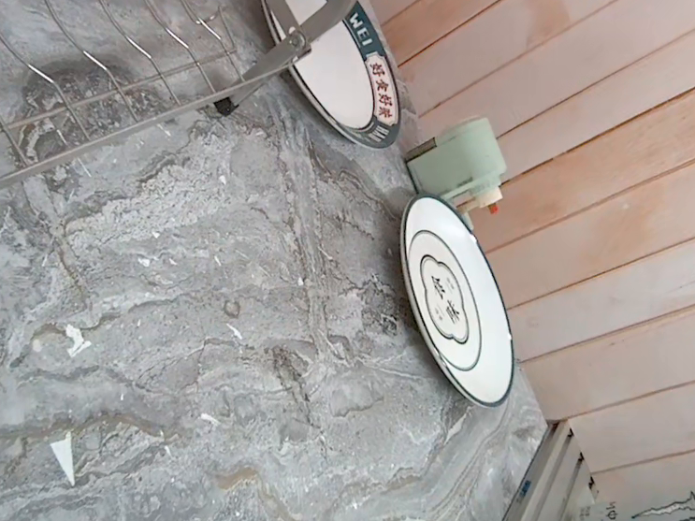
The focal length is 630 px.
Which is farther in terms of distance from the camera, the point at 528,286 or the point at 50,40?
the point at 528,286

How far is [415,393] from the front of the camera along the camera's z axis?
522 millimetres

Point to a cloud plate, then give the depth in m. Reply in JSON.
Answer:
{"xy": [460, 302], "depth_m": 0.632}

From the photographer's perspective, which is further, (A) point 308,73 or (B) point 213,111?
(A) point 308,73

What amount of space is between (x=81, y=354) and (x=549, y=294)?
60.9cm

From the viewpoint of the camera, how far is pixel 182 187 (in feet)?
1.259

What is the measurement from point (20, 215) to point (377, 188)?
34.9cm

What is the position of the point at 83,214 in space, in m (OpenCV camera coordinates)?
(-0.135, -0.022, 0.320)

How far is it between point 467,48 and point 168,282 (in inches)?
21.54

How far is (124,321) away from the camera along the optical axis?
12.55 inches

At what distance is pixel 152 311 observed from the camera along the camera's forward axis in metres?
0.335

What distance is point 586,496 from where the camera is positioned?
75.3cm

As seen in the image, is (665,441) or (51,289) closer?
(51,289)

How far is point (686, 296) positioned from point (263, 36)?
533mm

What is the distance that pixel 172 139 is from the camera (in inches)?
15.39

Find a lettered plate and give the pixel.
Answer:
[334, 50]

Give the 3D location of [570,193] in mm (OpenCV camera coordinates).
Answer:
(264, -75, 744)

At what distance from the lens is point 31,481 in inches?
10.15

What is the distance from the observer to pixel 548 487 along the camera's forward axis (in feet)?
2.188
